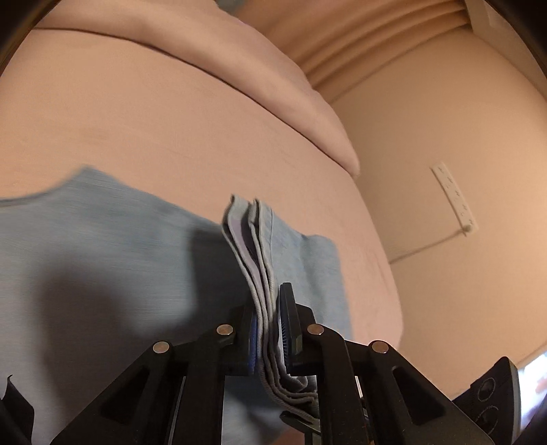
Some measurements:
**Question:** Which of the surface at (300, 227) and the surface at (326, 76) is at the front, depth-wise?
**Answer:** The surface at (300, 227)

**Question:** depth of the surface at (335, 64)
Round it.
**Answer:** Around 0.96m

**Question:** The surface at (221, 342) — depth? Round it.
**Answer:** Around 0.07m

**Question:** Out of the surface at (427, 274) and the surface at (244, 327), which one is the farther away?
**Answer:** The surface at (427, 274)

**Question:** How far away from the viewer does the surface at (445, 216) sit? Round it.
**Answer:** Around 0.74m

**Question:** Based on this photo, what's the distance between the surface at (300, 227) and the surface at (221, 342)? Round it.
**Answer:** Around 0.26m

